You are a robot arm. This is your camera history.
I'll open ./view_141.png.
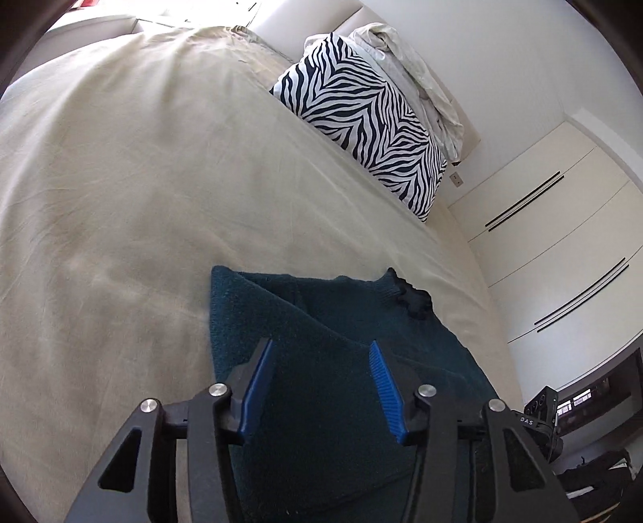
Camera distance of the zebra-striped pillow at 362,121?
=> 51.2 cm.
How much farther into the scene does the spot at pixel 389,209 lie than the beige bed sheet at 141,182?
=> I'd say 35.1 cm.
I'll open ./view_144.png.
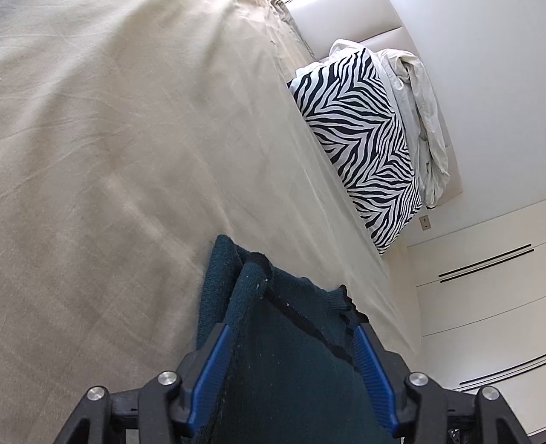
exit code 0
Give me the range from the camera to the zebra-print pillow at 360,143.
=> 63.2 cm.
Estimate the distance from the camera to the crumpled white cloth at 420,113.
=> About 72.6 cm.
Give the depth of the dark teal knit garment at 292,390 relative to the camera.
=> Around 18.2 cm.
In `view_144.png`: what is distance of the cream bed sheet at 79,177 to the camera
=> Approximately 11.4 cm.
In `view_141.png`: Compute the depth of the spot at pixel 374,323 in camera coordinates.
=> Close to 24.0 cm.
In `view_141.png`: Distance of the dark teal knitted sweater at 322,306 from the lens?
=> Approximately 20.2 cm.
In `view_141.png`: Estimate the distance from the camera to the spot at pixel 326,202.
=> The depth is 30.9 cm.
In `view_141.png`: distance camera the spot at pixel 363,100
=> 48.8 cm from the camera.
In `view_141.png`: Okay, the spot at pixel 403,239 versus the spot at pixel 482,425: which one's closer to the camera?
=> Should be the spot at pixel 482,425.
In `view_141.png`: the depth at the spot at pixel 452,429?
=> Estimated at 5.5 cm.
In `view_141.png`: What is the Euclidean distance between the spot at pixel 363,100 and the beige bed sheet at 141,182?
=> It's about 55.7 cm.
